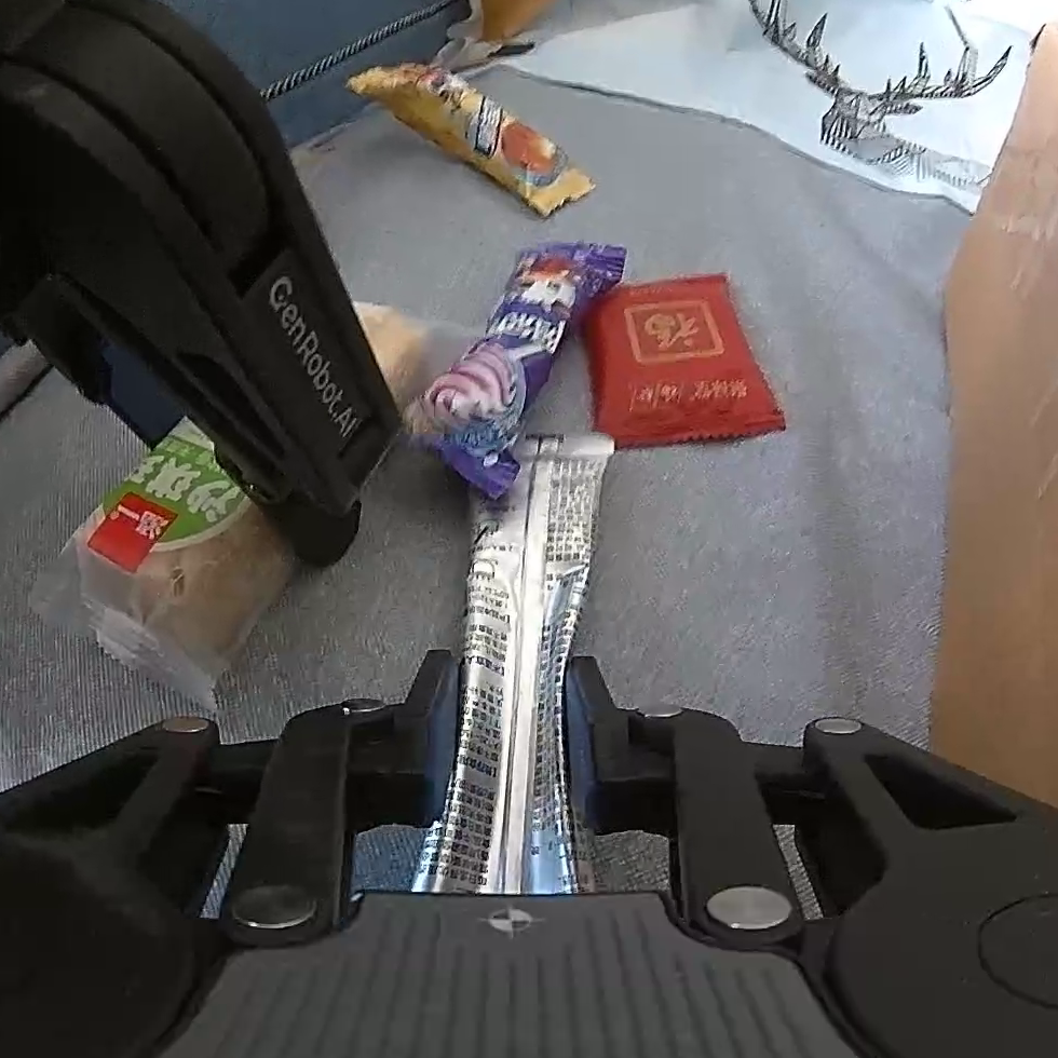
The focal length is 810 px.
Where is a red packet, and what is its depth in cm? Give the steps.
Pixel: (667, 347)
Edges: (590, 370), (750, 353)
Size in the image = sqrt((750 - 590)**2 + (370 - 353)**2) = 161 px
Physical size ~ 5.2 cm
Depth = focal length * physical size / size in the image = 810 * 5.2 / 161 = 26.2 cm
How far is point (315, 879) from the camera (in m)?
0.060
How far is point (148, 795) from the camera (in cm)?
7.2
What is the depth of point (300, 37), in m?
0.342
